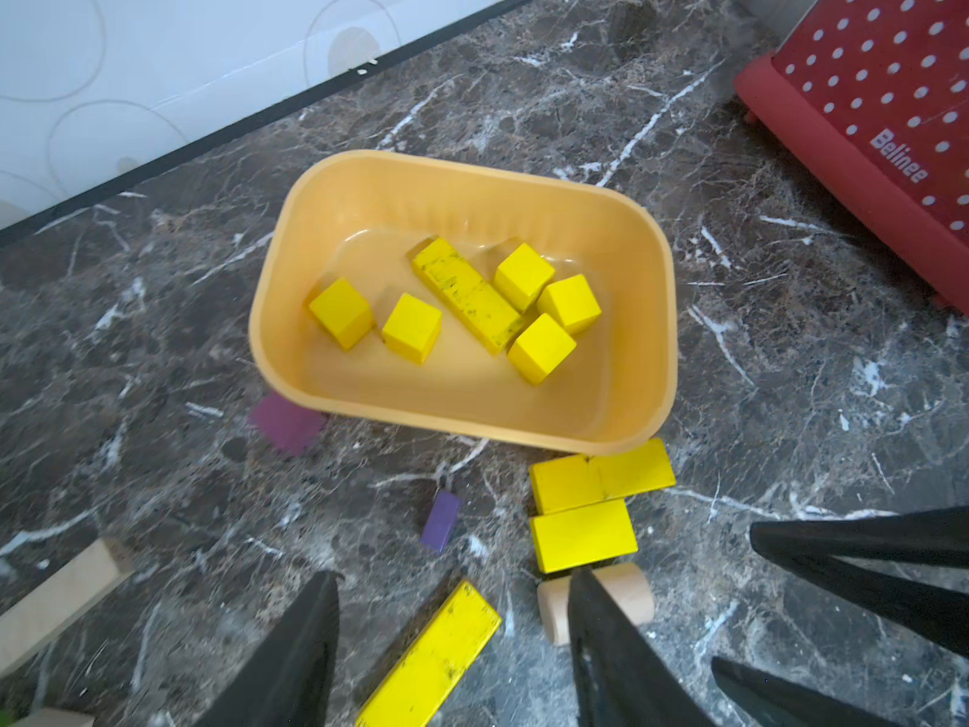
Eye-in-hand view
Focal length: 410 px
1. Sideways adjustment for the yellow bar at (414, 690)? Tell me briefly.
Around 2.1 centimeters left.
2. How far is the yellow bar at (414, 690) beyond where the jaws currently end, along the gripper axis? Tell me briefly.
6.1 centimeters or so.
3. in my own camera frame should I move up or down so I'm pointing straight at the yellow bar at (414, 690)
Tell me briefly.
Needs to go down.
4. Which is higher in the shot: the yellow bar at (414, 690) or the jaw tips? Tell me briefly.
In the shot, the jaw tips appear higher than the yellow bar at (414, 690).
